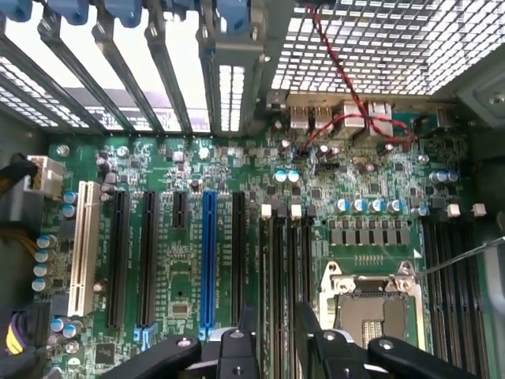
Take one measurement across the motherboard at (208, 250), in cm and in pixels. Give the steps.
Real size ≈ 27.4 cm
Opposite edges: (41, 258), (432, 241)
Apparent size = √((432 - 41)² + (258 - 241)²) = 391 px
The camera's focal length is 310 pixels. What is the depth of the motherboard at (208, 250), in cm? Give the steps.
Distance = focal length × real size / apparent size = 310 × 27.4 / 391 = 21.7 cm
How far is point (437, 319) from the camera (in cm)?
22.3
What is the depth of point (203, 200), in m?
0.22
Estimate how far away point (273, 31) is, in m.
0.15
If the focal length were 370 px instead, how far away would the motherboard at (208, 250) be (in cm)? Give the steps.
Distance = focal length × real size / apparent size = 370 × 27.4 / 391 = 25.9 cm
